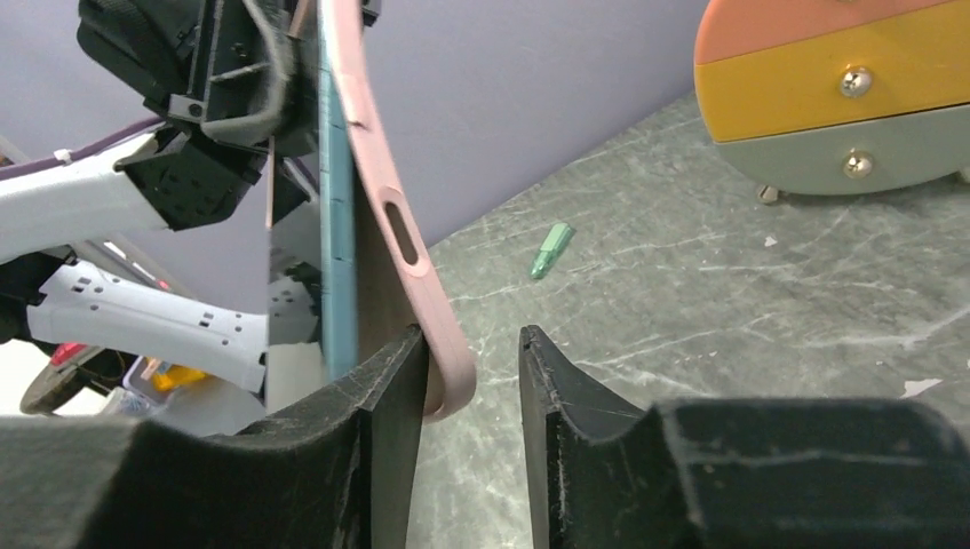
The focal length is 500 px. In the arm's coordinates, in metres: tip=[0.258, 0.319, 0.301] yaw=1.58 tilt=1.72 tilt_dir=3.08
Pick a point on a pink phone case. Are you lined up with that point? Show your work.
Pink phone case: at (412, 283)
Spot straight below the gripper: (474, 334)
Offset right in the image ~ -0.004 m
Offset up in the image ~ -0.003 m
Image right, in the arm's axes = (cos(yaw), sin(yaw)) = (cos(1.58), sin(1.58)) = (-0.009, 1.000)
Image up, in the arm's axes = (-sin(yaw), cos(yaw)) = (-1.000, -0.009)
Move = offset right * image right + offset up * image up = -0.004 * (-0.009, 1.000) + (-0.003) * (-1.000, -0.009) = (0.003, -0.004) m
Goal = tip + move = (0.258, 0.319) + (0.003, -0.004) = (0.261, 0.315) m
Distance to move = sqrt(0.003**2 + (-0.004)**2) = 0.005 m
Lined up (within 0.02 m)? 0.005 < 0.02, so yes
